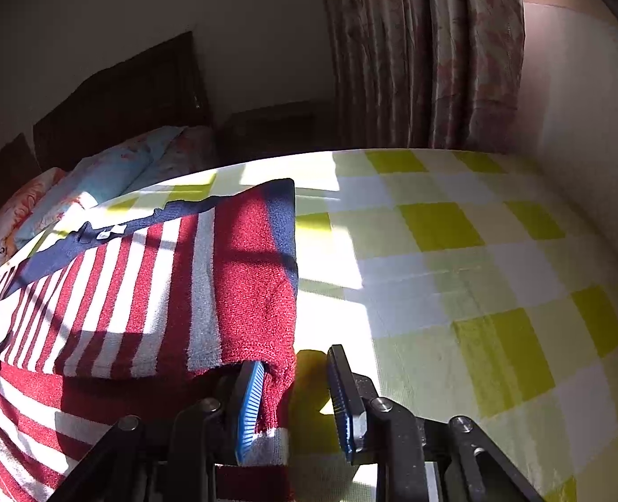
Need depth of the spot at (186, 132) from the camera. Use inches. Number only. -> 47.4
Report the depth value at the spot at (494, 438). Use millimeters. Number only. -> 85
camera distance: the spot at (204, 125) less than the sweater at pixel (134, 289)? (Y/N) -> N
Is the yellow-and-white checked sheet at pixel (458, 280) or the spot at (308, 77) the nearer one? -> yellow-and-white checked sheet at pixel (458, 280)
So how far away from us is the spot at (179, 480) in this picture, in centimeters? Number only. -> 4.3
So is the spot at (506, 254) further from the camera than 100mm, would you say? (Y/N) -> Y
